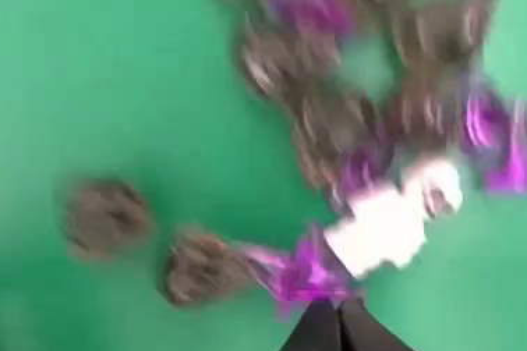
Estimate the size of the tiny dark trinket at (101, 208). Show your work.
Real size ≈ 2.0 cm
Opposite edges: (88, 182), (121, 248)
Size in pixels = sqrt((121 - 88)^2 + (248 - 182)^2) = 74 px
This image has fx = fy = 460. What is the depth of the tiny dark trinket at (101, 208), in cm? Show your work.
Depth = focal length * real size / size in pixels = 460 * 2.0 / 74 = 12.4 cm
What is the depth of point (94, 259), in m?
0.13
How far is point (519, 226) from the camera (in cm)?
12.0
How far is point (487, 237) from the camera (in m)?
0.12
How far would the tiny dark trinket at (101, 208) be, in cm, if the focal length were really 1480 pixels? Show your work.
Depth = focal length * real size / size in pixels = 1480 * 2.0 / 74 = 40.0 cm
